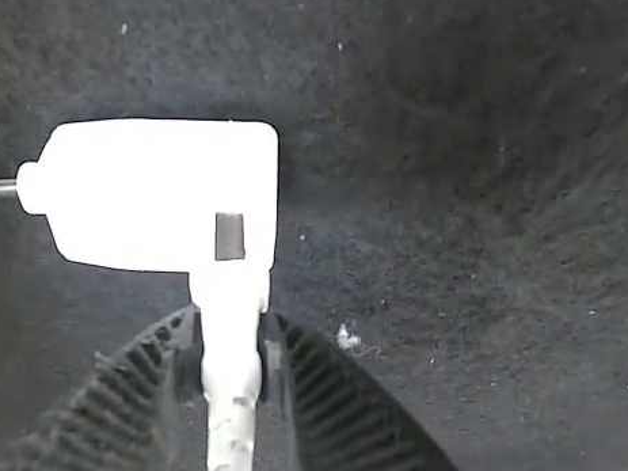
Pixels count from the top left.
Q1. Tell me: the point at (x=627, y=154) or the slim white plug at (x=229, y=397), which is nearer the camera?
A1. slim white plug at (x=229, y=397)

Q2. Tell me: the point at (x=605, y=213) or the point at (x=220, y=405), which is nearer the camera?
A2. point at (x=220, y=405)

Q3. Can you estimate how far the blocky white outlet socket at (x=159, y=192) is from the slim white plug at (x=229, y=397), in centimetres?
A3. 4.4

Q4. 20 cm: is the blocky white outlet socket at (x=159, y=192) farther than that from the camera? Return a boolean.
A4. false

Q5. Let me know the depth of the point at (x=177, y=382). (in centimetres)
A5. 11.1

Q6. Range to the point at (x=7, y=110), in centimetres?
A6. 12.8

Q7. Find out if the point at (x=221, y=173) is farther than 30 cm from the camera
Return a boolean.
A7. false

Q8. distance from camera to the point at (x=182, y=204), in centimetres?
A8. 12.6

